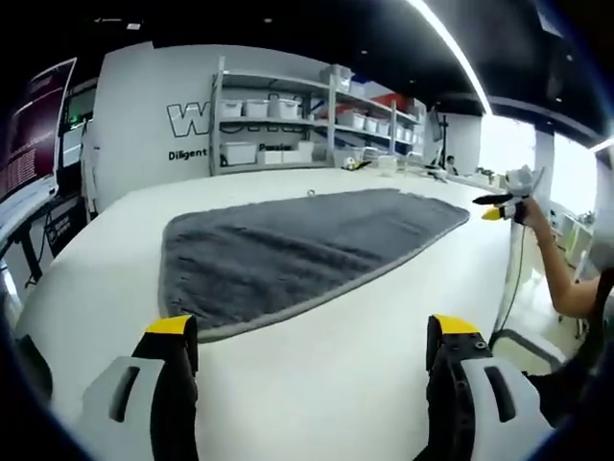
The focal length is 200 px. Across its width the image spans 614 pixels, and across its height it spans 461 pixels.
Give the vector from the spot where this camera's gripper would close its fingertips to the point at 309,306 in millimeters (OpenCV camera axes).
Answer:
(1, 14, 38)

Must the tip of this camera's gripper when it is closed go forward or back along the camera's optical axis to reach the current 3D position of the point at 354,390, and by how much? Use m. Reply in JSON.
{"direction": "back", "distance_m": 0.031}

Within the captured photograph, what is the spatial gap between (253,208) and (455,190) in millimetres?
1111

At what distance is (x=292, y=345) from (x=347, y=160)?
138.8 cm

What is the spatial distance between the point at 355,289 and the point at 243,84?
2873 mm

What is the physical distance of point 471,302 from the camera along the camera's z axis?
0.509 ft

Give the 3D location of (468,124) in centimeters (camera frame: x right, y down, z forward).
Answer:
(463.6, -309.3, 400.3)

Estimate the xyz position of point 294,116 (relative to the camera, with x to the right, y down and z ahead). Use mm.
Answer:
(-205, -1390, 2228)

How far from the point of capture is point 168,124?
1824 mm

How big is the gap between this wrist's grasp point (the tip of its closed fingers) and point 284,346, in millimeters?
36

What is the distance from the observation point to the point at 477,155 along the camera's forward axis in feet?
13.20

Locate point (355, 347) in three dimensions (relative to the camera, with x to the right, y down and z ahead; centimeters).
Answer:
(3.2, 8.4, 12.6)

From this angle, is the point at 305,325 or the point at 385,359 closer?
the point at 385,359

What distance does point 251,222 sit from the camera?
330mm

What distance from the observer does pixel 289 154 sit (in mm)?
2469

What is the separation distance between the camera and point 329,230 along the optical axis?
31.1cm

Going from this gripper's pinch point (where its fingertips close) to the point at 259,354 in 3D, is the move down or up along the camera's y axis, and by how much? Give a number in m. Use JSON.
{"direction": "down", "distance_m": 0.035}

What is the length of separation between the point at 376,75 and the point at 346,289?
180.78 inches

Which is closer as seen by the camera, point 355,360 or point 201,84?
point 355,360

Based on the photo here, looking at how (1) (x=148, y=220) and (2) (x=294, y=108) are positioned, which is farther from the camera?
(2) (x=294, y=108)

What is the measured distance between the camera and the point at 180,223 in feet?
1.02

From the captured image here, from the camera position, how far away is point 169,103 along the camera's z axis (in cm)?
171.3

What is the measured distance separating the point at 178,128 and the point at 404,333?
112.31 inches

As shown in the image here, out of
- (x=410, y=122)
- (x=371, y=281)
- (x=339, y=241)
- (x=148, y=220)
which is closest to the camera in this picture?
(x=371, y=281)

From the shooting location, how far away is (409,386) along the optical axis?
0.09m

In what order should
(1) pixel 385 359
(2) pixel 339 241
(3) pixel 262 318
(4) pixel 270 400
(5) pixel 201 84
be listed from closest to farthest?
(4) pixel 270 400, (1) pixel 385 359, (3) pixel 262 318, (2) pixel 339 241, (5) pixel 201 84

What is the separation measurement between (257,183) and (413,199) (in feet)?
1.78
